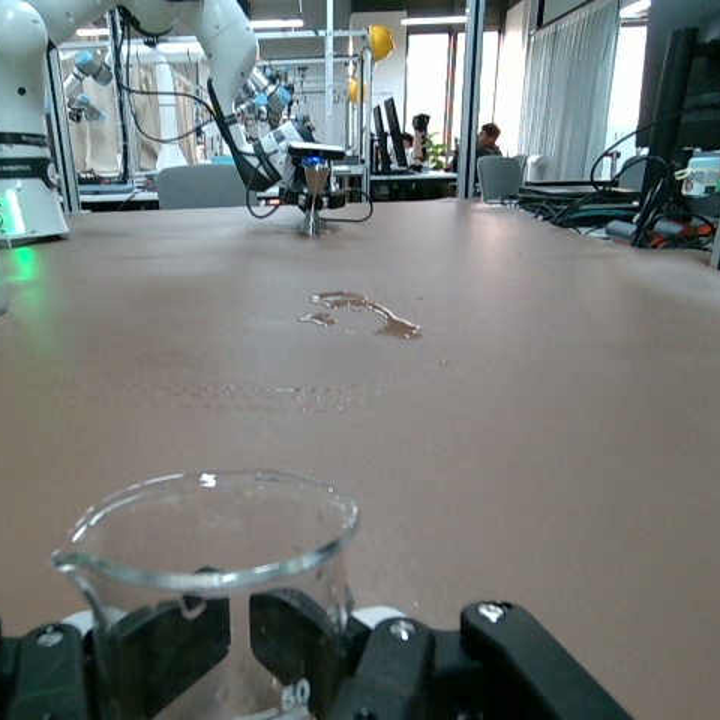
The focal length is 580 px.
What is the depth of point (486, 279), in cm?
65.2
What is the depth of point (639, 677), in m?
0.161
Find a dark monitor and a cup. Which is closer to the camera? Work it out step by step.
Dark monitor: at (710, 38), depth ~ 98.8 cm
Cup: at (240, 644), depth ~ 10.3 cm
Comparison: 10.3 < 98.8
Closer: cup
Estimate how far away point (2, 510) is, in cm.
25.0
